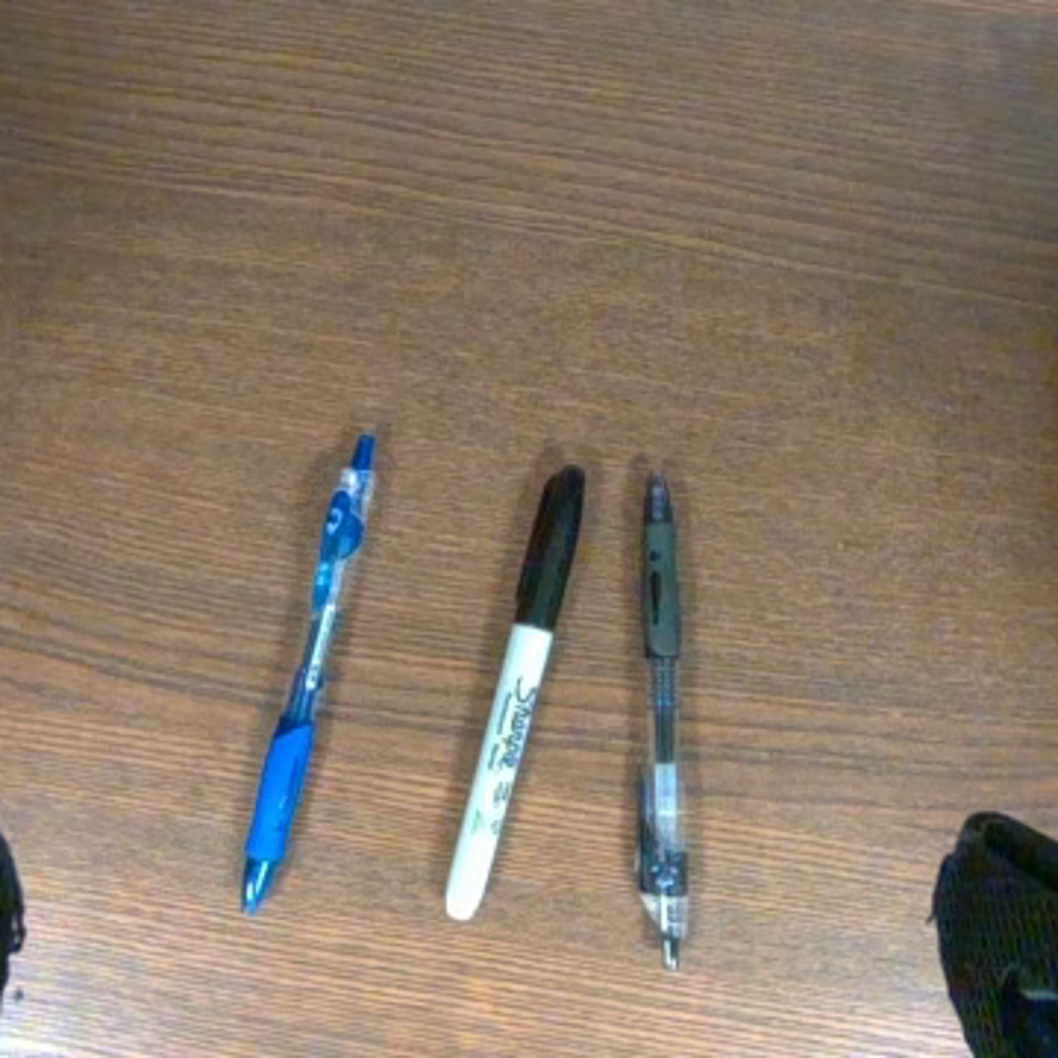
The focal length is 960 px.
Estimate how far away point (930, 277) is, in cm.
31.0
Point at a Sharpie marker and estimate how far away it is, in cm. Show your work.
Location: (559, 512)
Edges: (462, 917), (570, 468)
Span in the image = sqrt((570 - 462)^2 + (917 - 468)^2) = 462 px
Actual span: about 13.5 cm
Distance = focal length * actual span / span in the image = 960 * 13.5 / 462 = 28.1 cm
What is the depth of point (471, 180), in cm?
31.5
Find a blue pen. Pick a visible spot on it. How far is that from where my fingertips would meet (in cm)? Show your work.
Where the fingertips would meet: pixel (483, 868), depth: about 9.5 cm
Blue pen: pixel (286, 768), depth: about 27.6 cm
Ahead = object depth - fingertip depth = 27.6 - 9.5 = 18.1 cm
Right of the fingertips: about -5.9 cm
Down from the fingertips: about 3.5 cm
Straight-line distance = sqrt(ahead^2 + right^2 + down^2) = sqrt(18.1^2 + (-5.9)^2 + 3.5^2) = 19.4 cm
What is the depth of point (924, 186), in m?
0.315
